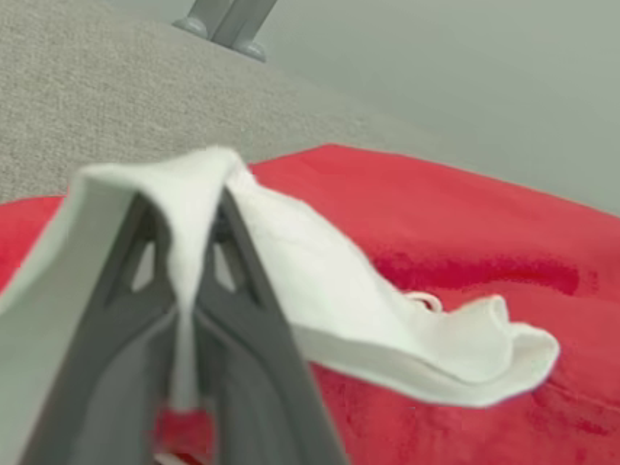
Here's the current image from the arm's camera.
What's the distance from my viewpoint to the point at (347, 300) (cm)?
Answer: 12.0
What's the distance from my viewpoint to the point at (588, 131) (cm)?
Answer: 91.4
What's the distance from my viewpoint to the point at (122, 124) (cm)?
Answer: 28.8
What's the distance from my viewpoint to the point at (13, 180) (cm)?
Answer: 23.3
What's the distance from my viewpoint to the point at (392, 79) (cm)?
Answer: 80.8
